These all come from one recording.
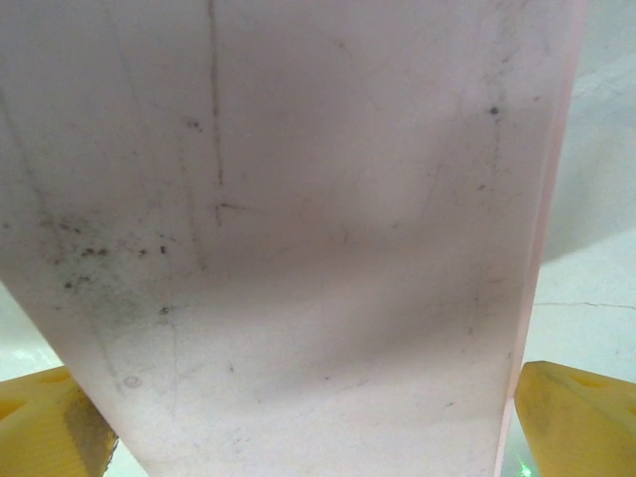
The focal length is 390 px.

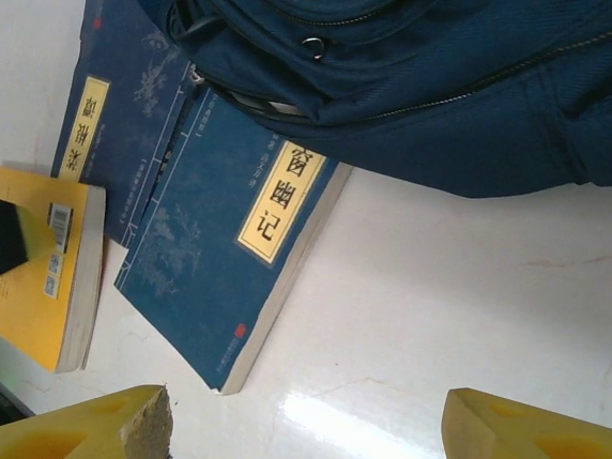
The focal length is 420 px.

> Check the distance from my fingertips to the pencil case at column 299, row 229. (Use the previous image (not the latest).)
It's 5.1 cm.
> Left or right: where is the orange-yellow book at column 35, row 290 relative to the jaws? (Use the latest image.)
Hmm, left.
